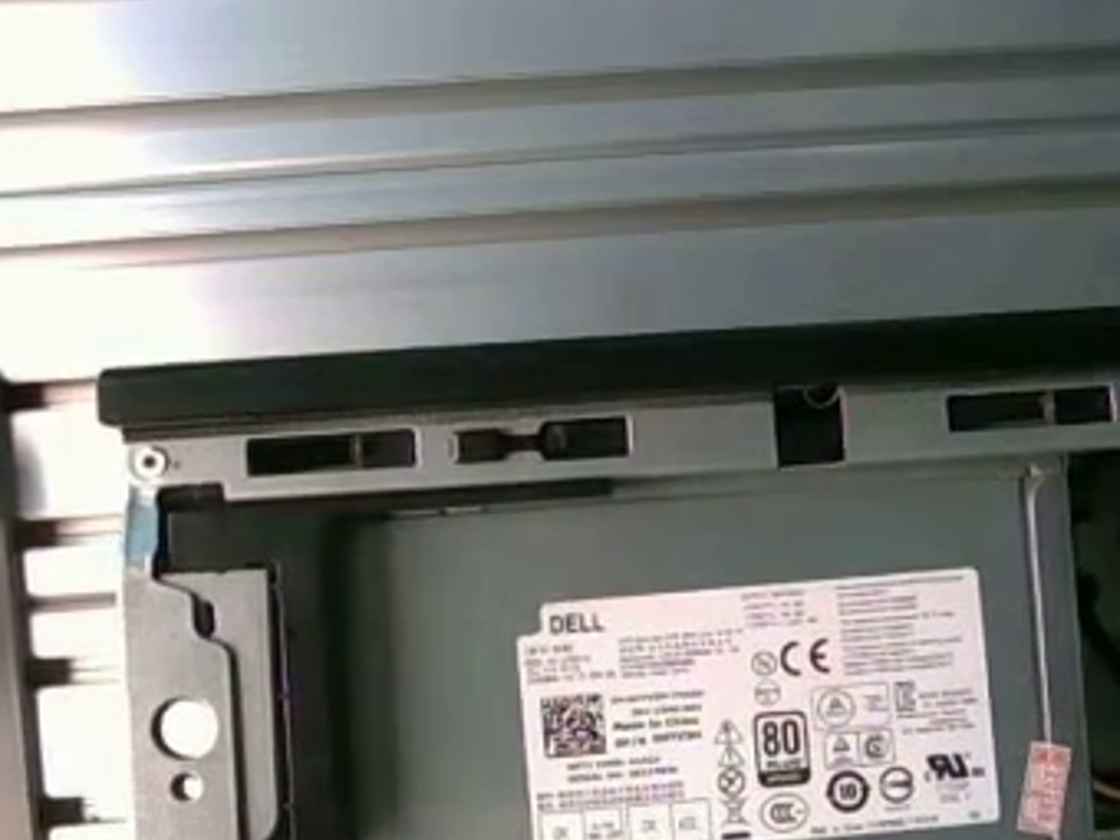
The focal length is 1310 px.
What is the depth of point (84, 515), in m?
0.370
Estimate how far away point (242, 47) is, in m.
0.376
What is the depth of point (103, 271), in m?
0.372
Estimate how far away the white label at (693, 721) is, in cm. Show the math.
True size ≈ 7.7 cm
Endpoints: (523, 735), (986, 697)
Apparent size = √((986 - 523)² + (735 - 697)²) = 465 px
Depth = focal length × true size / apparent size = 1310 × 7.7 / 465 = 21.7 cm
